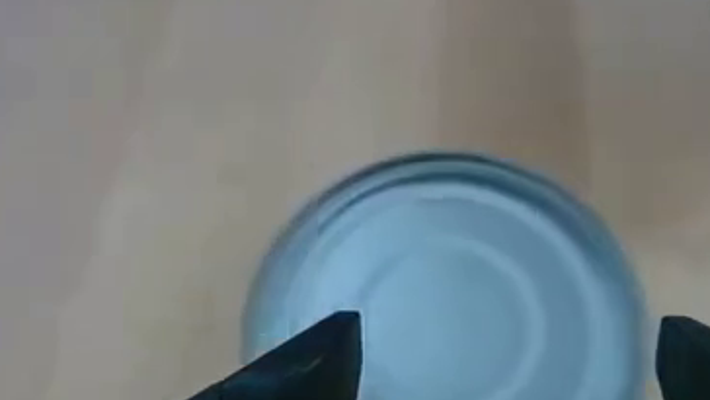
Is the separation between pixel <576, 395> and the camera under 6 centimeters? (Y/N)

N.

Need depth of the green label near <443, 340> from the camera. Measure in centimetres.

15

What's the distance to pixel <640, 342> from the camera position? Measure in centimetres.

15

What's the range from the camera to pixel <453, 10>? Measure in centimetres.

22

